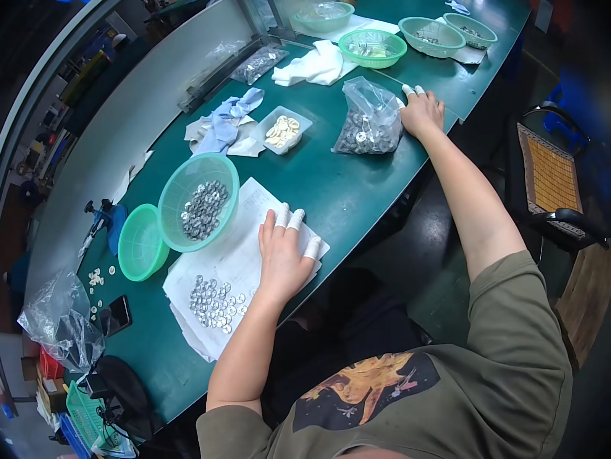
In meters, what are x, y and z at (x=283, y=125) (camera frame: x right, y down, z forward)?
(-0.044, -0.207, 0.436)

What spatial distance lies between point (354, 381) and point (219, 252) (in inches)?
12.51

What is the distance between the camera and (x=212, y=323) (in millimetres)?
379

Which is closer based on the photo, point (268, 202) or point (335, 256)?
point (335, 256)

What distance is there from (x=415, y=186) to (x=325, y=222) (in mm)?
642

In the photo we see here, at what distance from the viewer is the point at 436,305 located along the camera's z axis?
0.956 metres

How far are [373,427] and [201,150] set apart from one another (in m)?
0.594

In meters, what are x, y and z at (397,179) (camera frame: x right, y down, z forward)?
(0.161, -0.088, 0.384)

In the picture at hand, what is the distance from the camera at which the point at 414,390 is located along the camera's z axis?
0.197m

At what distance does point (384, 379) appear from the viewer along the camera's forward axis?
250mm

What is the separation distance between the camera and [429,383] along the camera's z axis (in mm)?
194

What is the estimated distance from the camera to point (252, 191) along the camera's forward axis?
0.430 meters

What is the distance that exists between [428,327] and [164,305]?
3.459ft

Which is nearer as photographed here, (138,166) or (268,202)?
(268,202)

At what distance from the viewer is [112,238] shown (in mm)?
479

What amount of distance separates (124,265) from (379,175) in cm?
55.6

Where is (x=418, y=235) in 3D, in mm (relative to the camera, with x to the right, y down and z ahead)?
(552, 27, 1065)

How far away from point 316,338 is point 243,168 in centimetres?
50.8

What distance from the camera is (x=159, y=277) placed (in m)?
0.429

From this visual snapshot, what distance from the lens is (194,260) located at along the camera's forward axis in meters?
0.422
